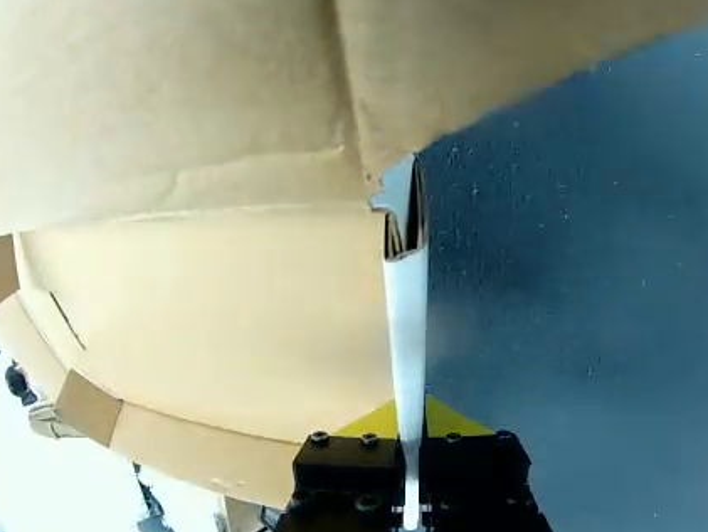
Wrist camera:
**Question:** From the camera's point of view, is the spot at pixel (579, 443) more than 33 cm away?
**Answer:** No.

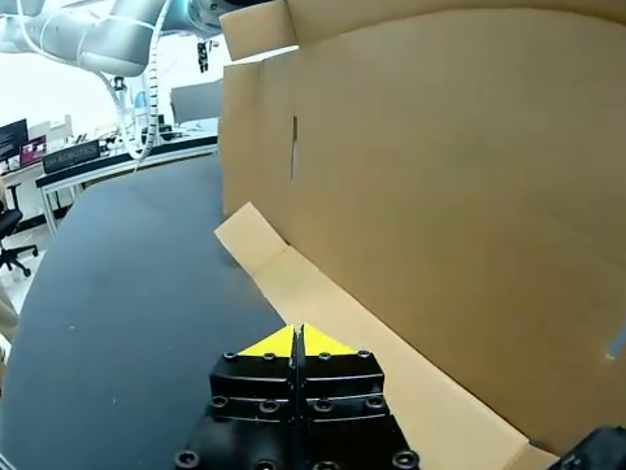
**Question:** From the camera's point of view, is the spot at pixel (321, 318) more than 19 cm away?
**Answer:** No.

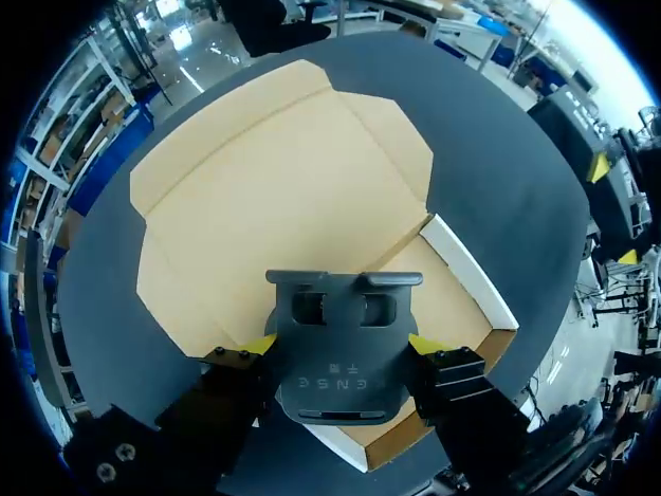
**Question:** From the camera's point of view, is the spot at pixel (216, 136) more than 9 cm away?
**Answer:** Yes.

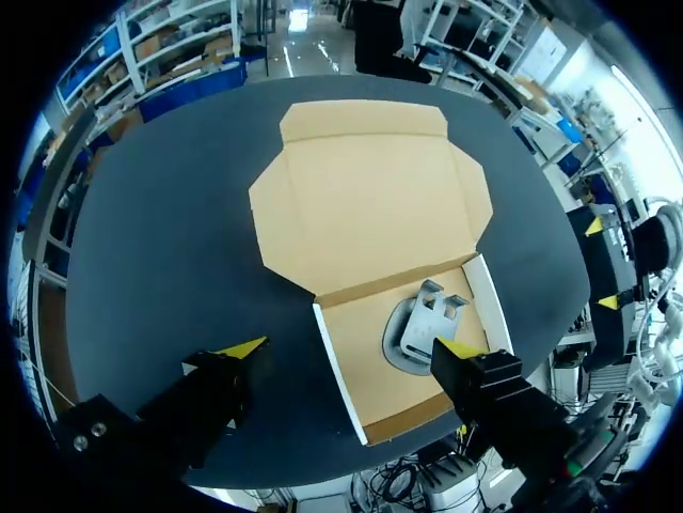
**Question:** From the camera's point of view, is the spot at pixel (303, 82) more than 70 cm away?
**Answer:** No.

